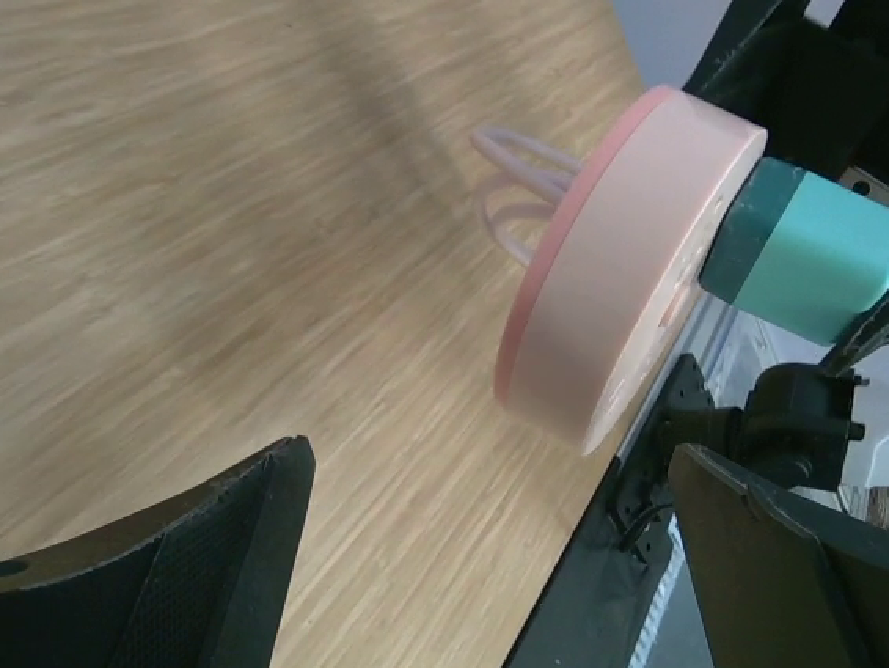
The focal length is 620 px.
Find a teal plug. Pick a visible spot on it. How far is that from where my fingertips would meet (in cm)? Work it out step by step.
Where the fingertips would meet: pixel (490, 456), depth ~ 14.9 cm
Teal plug: pixel (804, 255), depth ~ 15.9 cm
Forward = object depth - fingertip depth = 15.9 - 14.9 = 1.0 cm
Right of the fingertips ~ 8.1 cm
Down from the fingertips ~ -5.1 cm
Distance = sqrt(forward**2 + right**2 + down**2) = sqrt(1.0**2 + 8.1**2 + (-5.1)**2) = 9.6 cm
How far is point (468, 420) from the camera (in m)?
0.361
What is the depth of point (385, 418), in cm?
31.6
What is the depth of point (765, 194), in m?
0.161
